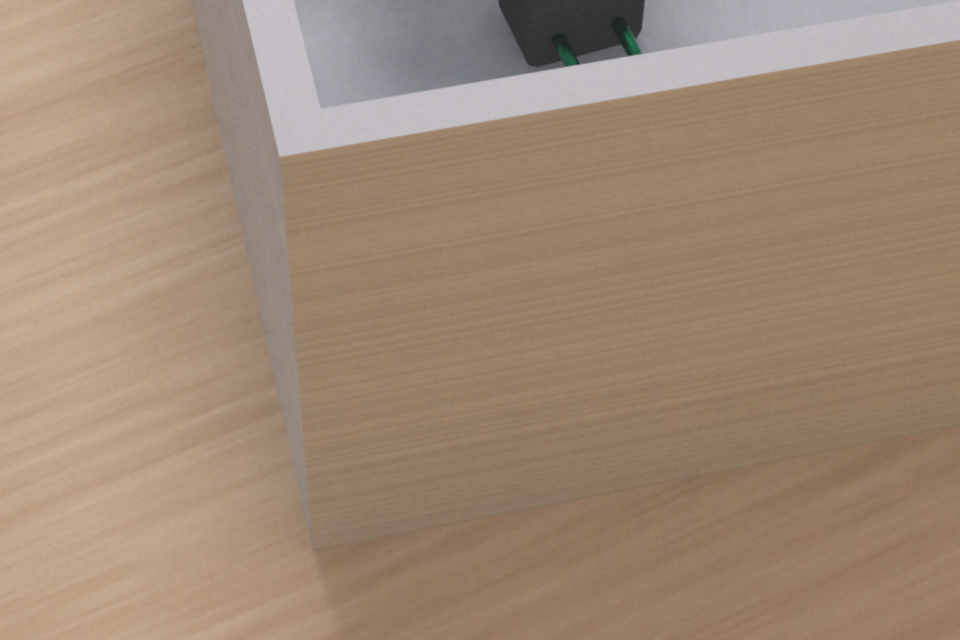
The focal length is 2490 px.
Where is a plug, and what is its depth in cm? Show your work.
Pixel: (572, 27)
Opposite edges: (512, 33), (639, 33)
Size in pixels = 639 − 512 = 127 px
Physical size ≈ 3.9 cm
Depth = focal length × physical size ÷ size in pixels = 2490 × 3.9 ÷ 127 = 76.5 cm
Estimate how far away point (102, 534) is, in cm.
66.5
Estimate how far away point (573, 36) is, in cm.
74.7
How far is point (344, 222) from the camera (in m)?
0.55
